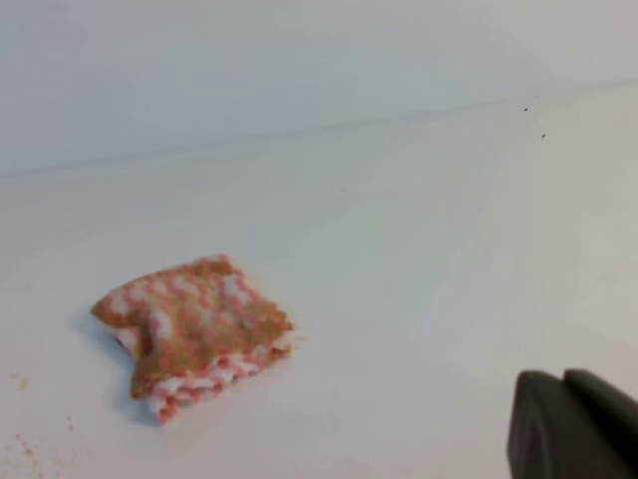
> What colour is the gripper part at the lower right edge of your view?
Black or dark grey
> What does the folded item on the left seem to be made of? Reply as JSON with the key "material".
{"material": "fabric"}
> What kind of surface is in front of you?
It is a plain, pale, flat surface with a few small marks on it.
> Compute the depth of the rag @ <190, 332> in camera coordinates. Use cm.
35
